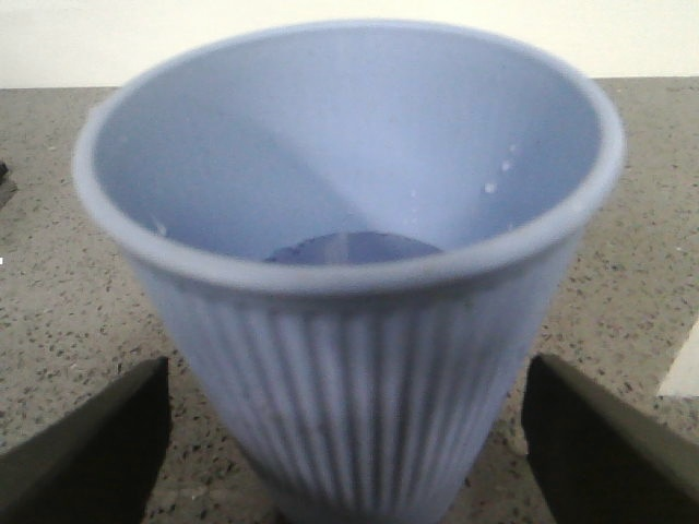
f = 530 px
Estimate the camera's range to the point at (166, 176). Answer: 0.102 m
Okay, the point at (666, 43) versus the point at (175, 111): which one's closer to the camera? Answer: the point at (175, 111)
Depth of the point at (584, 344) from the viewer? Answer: 0.184 m
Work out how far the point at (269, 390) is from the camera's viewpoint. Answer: 0.075 m
